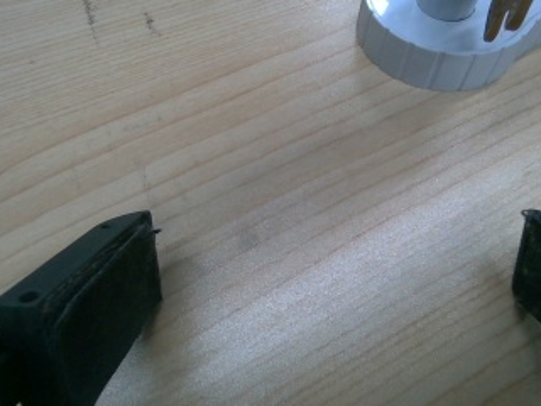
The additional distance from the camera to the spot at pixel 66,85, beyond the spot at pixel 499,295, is 0.044 m.
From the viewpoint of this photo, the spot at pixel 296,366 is 0.087 m away.
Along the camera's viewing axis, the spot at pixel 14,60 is 0.142 m out.
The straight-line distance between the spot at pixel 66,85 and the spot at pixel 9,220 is 0.052 m.
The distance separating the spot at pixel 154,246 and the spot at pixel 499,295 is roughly 0.087 m.
